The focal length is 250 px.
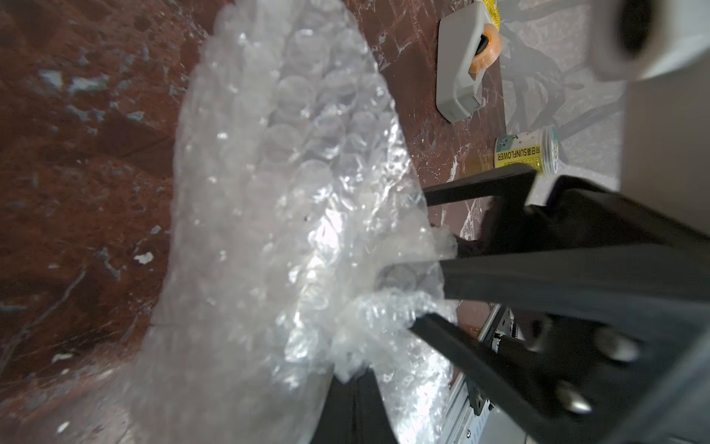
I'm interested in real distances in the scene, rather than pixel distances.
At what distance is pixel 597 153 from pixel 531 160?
0.205 meters

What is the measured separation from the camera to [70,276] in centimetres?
9.9

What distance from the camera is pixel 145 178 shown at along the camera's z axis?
115 millimetres

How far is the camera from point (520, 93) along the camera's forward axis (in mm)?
555

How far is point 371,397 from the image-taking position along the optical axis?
71mm

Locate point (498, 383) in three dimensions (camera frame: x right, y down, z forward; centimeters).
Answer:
(4.8, 5.0, 8.1)

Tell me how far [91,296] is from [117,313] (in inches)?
0.44

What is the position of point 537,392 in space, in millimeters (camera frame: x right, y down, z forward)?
(61, 53, 82)

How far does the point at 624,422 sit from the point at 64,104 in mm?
210

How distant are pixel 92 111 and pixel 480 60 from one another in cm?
35.3

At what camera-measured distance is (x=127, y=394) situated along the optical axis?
0.109 metres

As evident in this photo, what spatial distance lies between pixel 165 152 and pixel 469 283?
0.143 meters

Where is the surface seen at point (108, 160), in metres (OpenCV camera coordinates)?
(-0.105, -0.024, 0.106)

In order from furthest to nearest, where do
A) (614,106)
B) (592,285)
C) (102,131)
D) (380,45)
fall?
(614,106), (380,45), (102,131), (592,285)

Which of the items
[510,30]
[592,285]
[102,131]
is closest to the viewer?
[592,285]

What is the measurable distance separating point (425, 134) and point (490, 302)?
25.3 cm

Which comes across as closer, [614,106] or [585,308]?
[585,308]

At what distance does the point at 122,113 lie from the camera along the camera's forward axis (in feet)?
0.360

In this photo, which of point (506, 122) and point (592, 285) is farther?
point (506, 122)

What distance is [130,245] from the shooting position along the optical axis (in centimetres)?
11.1

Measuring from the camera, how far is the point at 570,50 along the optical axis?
0.484 m

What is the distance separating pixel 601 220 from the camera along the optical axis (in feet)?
0.298

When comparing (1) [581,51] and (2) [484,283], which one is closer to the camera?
(2) [484,283]
